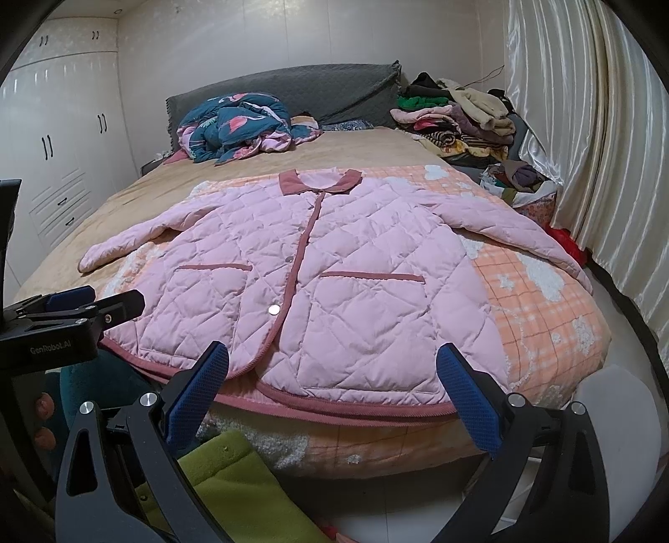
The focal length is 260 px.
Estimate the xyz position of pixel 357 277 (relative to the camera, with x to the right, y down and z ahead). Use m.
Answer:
(0.033, 0.004, 0.348)

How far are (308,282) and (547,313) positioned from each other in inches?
15.14

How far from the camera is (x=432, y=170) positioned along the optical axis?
2.751ft

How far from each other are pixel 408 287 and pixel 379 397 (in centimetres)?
15.1

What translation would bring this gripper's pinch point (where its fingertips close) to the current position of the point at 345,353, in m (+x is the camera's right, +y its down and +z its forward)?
(0.012, 0.047, 0.133)

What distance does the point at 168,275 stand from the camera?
1.228 feet

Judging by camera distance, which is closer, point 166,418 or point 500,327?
point 166,418

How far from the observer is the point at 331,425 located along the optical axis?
246 mm

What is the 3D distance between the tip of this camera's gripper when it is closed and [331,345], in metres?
0.148

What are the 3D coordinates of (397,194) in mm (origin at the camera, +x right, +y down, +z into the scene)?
(152, -187, 572)

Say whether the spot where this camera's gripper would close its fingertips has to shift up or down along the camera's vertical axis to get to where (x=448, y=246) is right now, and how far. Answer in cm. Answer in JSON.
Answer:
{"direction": "up", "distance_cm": 8.1}

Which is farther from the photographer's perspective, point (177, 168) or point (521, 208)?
point (177, 168)

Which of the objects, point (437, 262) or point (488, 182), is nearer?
point (437, 262)

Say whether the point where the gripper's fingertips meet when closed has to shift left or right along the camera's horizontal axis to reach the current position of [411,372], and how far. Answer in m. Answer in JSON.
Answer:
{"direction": "right", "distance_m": 0.079}

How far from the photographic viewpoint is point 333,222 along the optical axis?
1.601ft

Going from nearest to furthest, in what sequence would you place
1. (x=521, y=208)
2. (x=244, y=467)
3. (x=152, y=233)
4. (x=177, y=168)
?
1. (x=244, y=467)
2. (x=152, y=233)
3. (x=521, y=208)
4. (x=177, y=168)

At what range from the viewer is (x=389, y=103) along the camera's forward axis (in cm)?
179.3

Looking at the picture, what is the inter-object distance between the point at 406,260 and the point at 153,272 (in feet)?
1.430

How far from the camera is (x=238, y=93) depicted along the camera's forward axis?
1.391 meters

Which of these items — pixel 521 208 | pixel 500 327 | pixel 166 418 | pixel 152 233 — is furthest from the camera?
pixel 521 208

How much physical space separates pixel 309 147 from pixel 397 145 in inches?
18.98

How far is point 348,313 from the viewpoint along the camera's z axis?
30.1 cm

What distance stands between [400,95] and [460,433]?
2291 mm

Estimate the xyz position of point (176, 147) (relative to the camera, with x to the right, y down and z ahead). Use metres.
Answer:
(-1.494, -1.214, 1.896)

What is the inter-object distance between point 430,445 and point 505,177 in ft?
5.397

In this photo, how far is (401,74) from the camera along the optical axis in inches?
68.08

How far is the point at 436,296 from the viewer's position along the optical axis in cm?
31.1
